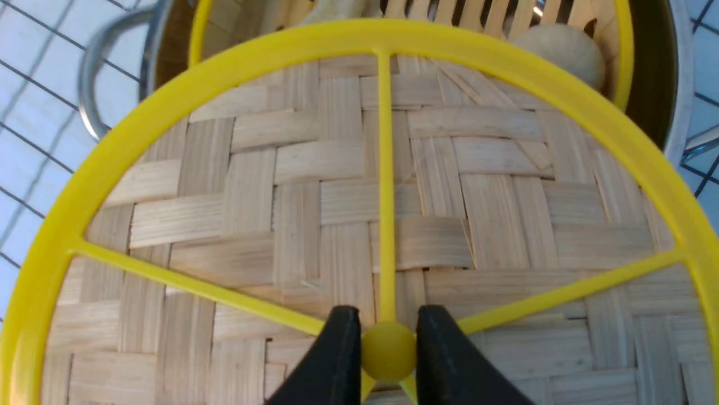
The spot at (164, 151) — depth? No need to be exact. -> 6in
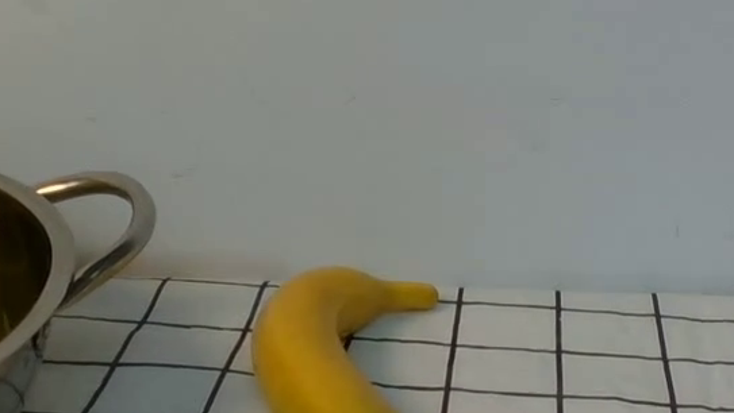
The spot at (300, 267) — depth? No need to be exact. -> 25in
